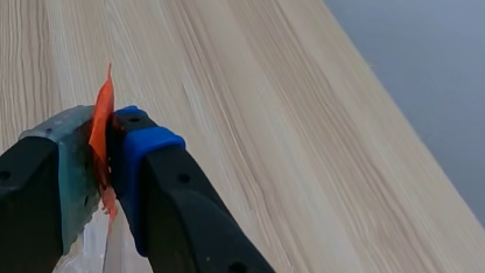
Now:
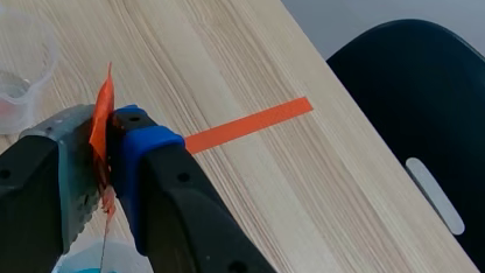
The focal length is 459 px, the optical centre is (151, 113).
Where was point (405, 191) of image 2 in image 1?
out of view
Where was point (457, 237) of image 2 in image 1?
out of view
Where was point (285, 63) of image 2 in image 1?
out of view
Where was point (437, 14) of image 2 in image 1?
out of view
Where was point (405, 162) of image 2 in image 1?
out of view
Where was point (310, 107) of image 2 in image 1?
out of view
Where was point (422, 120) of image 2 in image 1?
out of view
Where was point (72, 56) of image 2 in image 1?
out of view
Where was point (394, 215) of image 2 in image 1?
out of view
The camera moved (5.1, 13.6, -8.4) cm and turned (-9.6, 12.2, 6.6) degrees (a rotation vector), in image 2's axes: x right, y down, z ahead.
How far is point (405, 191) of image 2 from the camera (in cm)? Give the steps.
Same point in image 1: out of view, so can't triangulate
Depth ≈ 51.7 cm
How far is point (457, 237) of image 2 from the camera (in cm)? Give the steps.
Same point in image 1: out of view, so can't triangulate
Depth ≈ 58.3 cm
